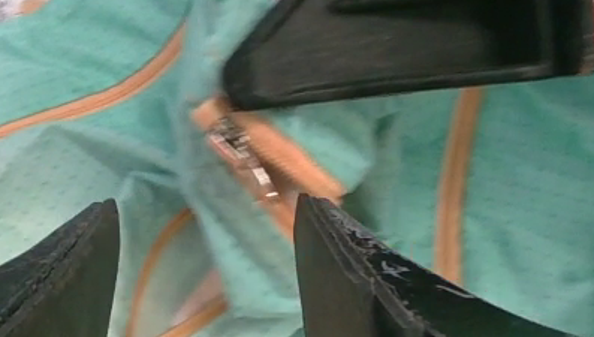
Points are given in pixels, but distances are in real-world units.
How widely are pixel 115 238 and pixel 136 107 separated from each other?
206 mm

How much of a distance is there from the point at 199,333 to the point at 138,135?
109 mm

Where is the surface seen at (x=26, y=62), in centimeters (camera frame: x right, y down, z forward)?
(-15.1, -5.9, 33.9)

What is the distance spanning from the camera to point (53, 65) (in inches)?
13.63

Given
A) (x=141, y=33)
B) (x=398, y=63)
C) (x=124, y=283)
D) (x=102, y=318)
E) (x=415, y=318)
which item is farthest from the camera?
(x=141, y=33)

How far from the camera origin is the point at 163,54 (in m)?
0.336

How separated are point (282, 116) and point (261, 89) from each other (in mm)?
13

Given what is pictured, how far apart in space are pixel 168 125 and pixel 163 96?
20mm

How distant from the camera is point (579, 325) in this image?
0.922 ft

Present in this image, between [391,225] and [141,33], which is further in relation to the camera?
[141,33]

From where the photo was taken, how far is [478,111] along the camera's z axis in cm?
31.1

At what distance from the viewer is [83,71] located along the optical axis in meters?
0.347

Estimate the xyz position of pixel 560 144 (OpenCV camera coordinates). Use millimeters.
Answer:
(117, -12, 307)

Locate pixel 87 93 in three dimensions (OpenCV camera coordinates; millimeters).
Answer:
(-117, -42, 344)

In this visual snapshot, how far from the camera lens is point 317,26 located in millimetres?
164

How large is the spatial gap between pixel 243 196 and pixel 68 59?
0.681 ft

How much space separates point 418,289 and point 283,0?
0.307ft

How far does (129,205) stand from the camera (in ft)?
0.963

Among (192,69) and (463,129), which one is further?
(463,129)

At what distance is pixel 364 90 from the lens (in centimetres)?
16.7

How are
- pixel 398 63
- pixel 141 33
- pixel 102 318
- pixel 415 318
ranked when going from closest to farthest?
pixel 415 318
pixel 102 318
pixel 398 63
pixel 141 33

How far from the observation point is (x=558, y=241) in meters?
0.302
